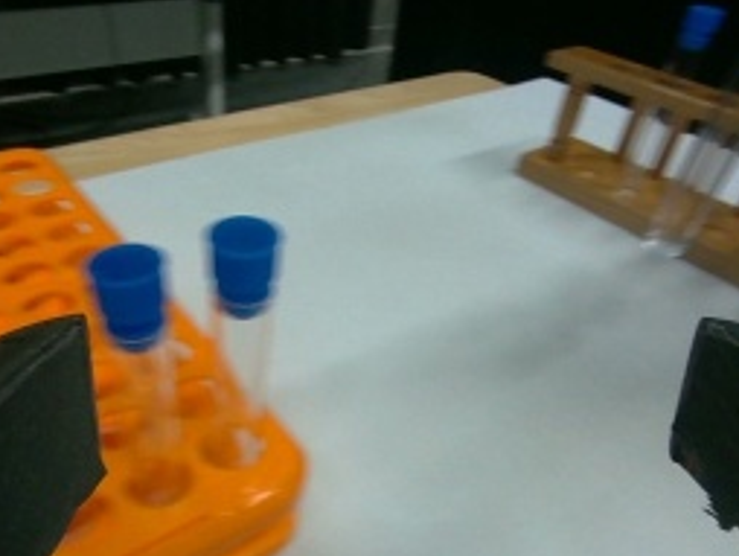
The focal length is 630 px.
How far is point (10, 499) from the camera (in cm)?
7.1
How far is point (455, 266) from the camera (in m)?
0.353
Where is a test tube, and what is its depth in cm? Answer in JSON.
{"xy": [126, 269], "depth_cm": 12.9}
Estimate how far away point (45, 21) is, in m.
1.519
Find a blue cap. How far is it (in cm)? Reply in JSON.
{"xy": [245, 237], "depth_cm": 13.8}
